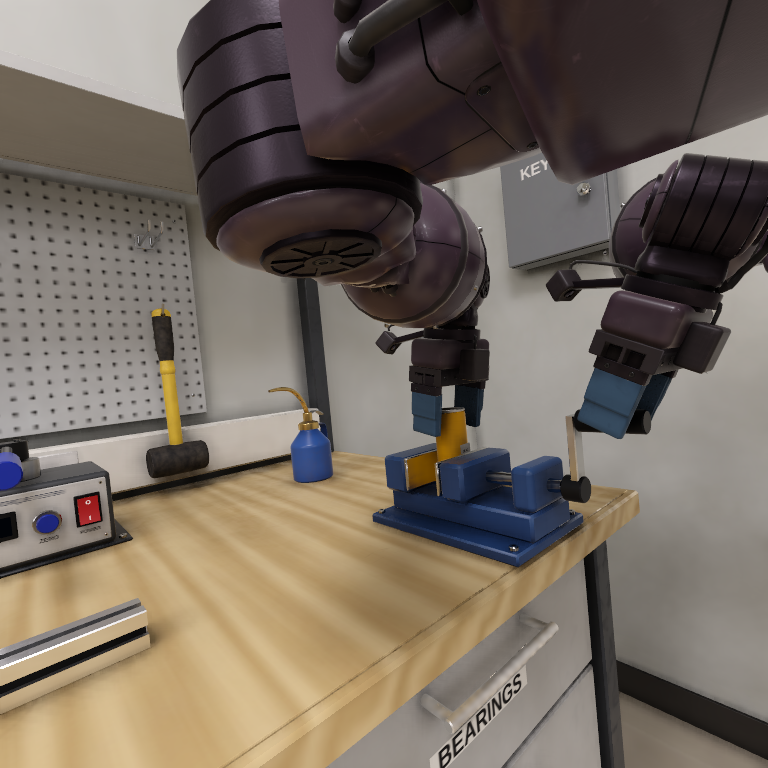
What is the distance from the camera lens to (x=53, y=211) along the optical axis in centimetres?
77.3

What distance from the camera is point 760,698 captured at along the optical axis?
40.70 inches

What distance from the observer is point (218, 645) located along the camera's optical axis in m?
0.326

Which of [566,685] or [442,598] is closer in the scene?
[442,598]

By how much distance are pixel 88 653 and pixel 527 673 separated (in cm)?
43.7

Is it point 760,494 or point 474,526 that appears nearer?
point 474,526

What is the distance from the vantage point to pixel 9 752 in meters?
0.243

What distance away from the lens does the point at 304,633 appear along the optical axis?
33.0 centimetres

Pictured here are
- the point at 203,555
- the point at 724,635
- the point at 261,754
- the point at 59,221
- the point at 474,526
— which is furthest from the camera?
the point at 724,635

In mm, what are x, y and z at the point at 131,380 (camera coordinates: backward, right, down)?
(-843, -498, -7)

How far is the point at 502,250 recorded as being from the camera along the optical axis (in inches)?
56.92

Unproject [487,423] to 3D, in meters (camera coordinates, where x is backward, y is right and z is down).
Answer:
(-1.555, 0.376, 0.143)

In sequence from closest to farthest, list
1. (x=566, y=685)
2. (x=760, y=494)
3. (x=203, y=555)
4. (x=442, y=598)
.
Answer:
(x=442, y=598)
(x=203, y=555)
(x=566, y=685)
(x=760, y=494)

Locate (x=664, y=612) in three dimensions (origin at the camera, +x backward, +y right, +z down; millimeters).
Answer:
(-1174, 770, 627)

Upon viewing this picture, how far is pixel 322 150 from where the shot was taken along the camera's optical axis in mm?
144

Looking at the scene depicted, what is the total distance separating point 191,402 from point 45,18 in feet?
2.497

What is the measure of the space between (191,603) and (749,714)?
1.402 m

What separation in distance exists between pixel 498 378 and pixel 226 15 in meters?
1.430

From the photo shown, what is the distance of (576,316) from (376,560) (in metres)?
1.089

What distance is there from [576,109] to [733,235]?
0.905 ft

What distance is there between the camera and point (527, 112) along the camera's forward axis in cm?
11.2

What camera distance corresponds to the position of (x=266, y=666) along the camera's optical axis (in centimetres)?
29.6
